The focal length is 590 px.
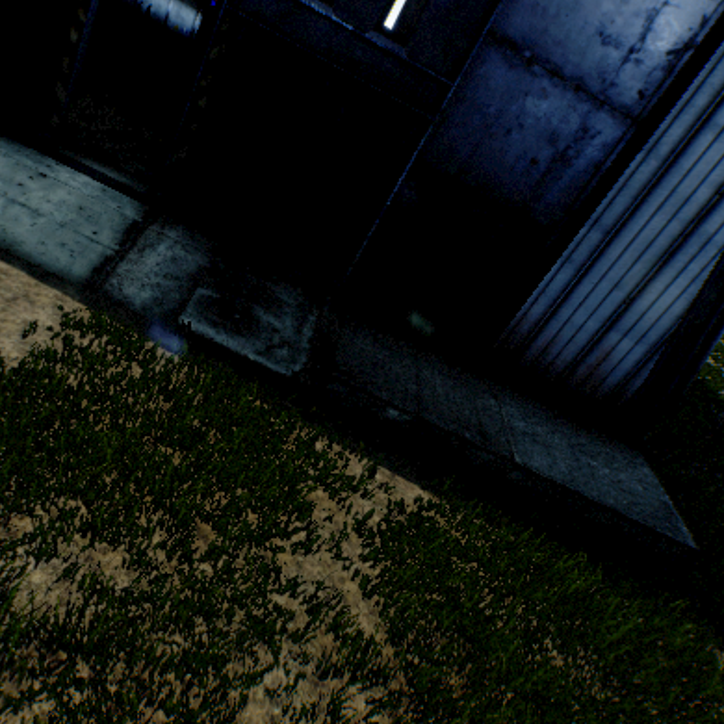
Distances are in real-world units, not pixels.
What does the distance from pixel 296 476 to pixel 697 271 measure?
32.6ft

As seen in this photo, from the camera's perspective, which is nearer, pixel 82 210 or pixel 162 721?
pixel 162 721

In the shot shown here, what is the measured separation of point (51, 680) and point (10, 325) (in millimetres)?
5350

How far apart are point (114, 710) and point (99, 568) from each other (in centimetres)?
148

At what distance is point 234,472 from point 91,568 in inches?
94.1

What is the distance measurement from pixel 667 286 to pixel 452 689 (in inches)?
393

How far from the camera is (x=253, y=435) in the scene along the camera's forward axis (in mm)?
9224

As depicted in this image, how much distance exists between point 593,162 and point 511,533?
745 centimetres

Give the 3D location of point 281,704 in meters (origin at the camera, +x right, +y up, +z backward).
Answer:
(-0.90, -3.63, -6.48)

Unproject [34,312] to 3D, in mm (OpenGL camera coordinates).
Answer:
(-5321, 801, -9134)

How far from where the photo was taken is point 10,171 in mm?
11019

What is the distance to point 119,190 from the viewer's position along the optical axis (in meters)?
12.4

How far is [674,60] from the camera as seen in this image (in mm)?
11279

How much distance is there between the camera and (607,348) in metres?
14.4

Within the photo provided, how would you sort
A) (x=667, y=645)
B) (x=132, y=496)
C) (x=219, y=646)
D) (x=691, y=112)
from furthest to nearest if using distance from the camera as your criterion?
(x=691, y=112) → (x=667, y=645) → (x=132, y=496) → (x=219, y=646)

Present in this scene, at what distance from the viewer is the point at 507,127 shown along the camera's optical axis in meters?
11.9

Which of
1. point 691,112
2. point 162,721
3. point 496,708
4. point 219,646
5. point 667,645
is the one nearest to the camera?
point 162,721

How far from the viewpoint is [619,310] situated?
13.9 meters

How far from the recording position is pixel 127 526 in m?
6.87

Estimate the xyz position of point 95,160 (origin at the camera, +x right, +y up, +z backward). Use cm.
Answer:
(-623, 469, -1309)

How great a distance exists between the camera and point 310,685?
22.4 ft

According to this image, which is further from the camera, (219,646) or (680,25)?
(680,25)

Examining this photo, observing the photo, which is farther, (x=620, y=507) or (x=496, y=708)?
(x=620, y=507)
